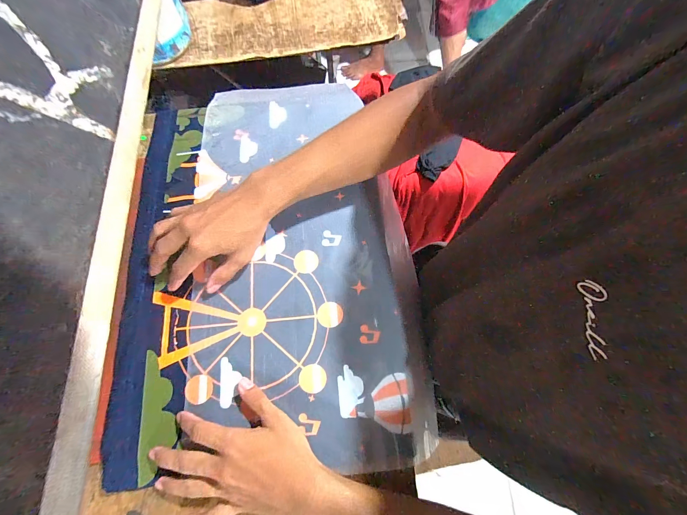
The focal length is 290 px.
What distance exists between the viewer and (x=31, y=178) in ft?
0.22

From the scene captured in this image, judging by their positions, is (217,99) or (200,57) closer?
(217,99)

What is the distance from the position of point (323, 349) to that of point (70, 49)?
307mm

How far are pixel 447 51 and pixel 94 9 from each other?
173.1 cm

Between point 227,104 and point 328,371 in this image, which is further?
point 227,104

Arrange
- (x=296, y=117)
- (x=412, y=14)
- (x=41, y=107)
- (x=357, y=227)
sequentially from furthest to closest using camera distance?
(x=412, y=14)
(x=296, y=117)
(x=357, y=227)
(x=41, y=107)

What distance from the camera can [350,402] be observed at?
319 mm

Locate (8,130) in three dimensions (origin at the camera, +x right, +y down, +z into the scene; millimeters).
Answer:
(-76, -29, 66)

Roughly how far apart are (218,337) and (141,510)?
0.19m

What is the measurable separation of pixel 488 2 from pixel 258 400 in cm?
192.8

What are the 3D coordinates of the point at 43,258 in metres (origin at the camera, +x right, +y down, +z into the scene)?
(-0.069, 0.000, 0.067)

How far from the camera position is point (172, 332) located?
13.67 inches

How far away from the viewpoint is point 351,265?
14.53 inches

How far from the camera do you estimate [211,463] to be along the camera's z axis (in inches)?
10.94

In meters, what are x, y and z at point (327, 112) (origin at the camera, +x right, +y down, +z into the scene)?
(-0.025, -0.222, 0.447)

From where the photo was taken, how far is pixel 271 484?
0.842ft

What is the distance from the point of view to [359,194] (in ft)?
1.27

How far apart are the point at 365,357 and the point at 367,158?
0.23 meters

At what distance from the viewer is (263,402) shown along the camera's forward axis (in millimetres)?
310

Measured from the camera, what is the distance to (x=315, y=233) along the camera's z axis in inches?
14.99

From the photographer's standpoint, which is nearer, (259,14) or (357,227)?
(357,227)

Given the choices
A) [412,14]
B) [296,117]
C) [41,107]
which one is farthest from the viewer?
[412,14]

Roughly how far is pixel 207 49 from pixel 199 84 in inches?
6.95
